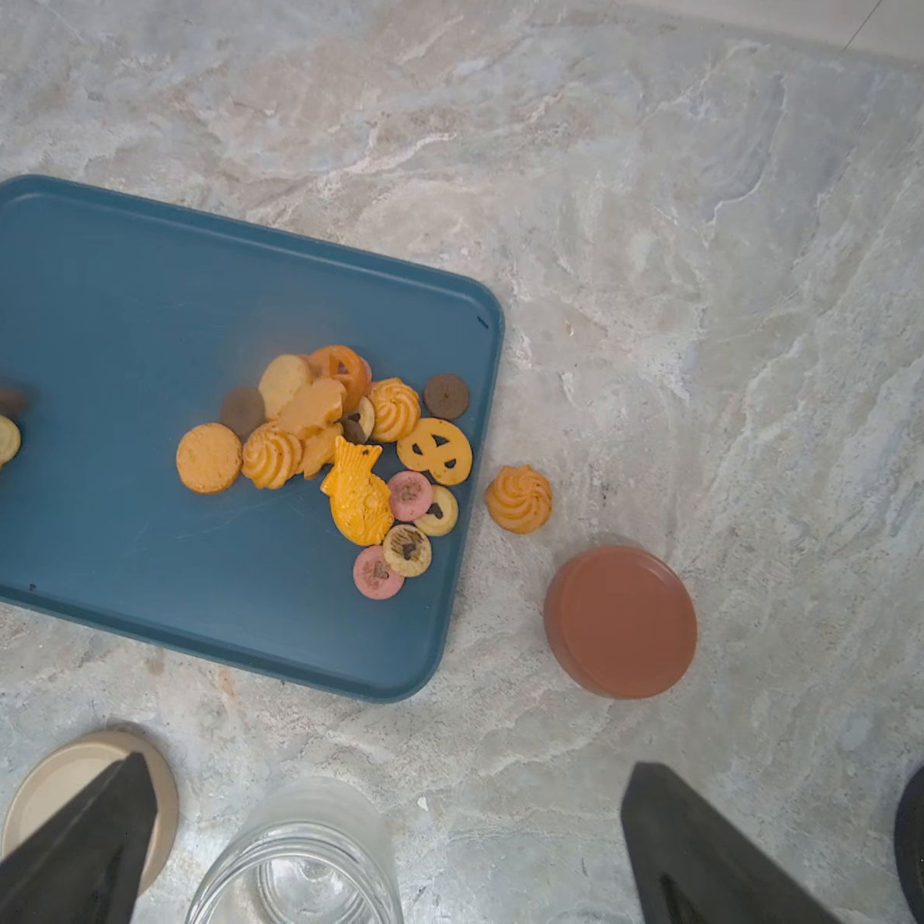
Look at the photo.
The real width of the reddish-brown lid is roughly 88 millimetres.
